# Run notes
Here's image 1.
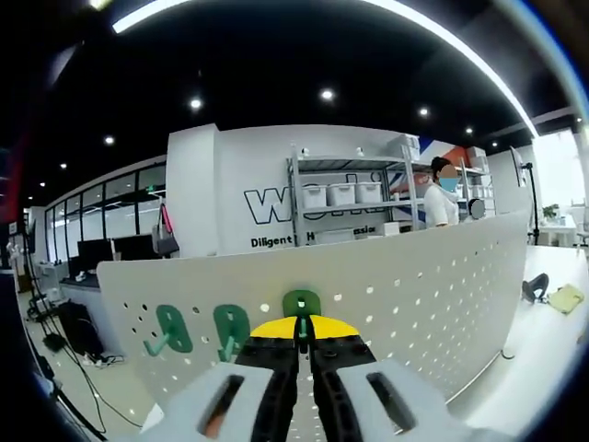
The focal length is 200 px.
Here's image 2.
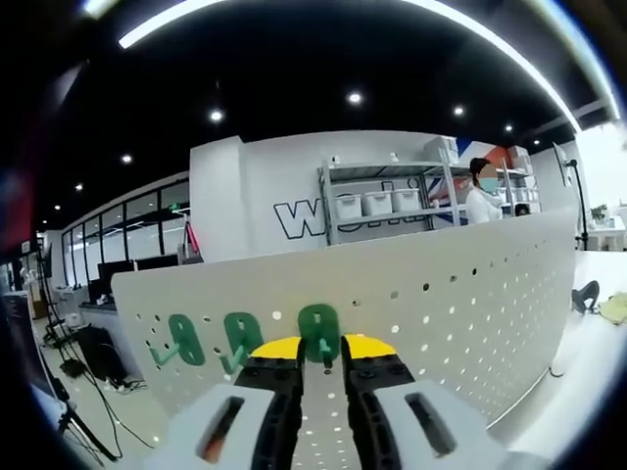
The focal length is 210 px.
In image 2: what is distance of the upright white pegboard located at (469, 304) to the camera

Its depth is about 0.13 meters.

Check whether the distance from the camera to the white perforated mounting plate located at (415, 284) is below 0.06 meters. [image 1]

no

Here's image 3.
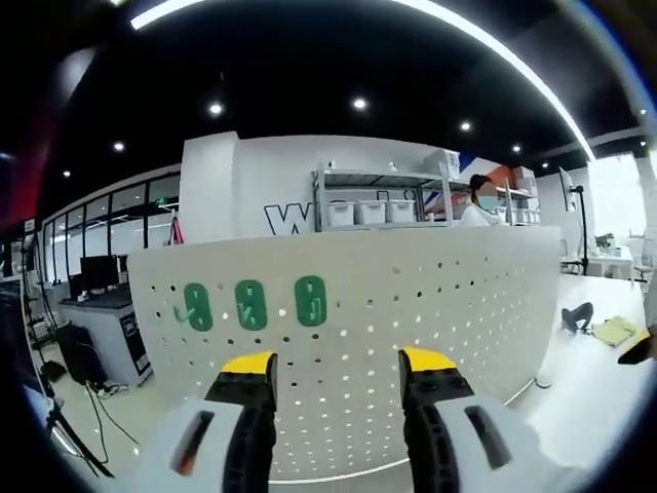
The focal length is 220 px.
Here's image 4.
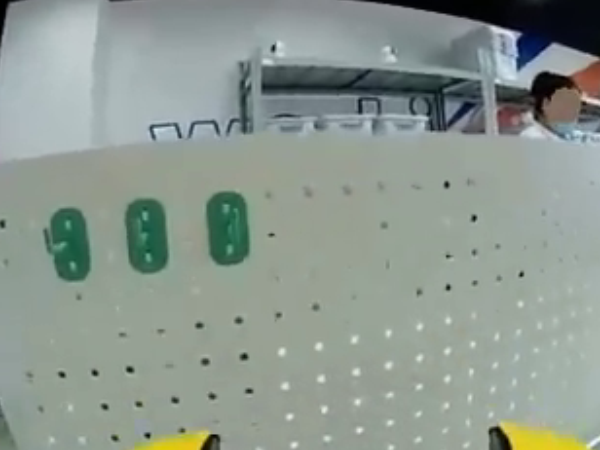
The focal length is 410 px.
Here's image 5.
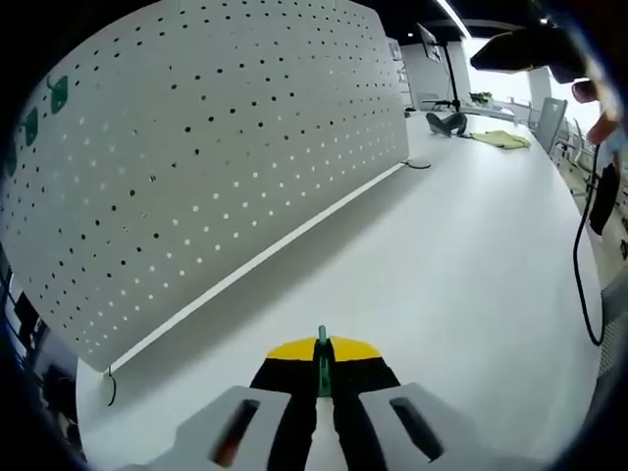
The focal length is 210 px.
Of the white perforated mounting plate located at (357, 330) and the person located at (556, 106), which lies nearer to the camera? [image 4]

The nearer one is the white perforated mounting plate.

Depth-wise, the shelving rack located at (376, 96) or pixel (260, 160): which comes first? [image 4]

The closer one is pixel (260, 160).

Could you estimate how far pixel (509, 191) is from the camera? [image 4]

I'd say 0.30 meters.

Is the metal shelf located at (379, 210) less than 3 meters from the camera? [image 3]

yes

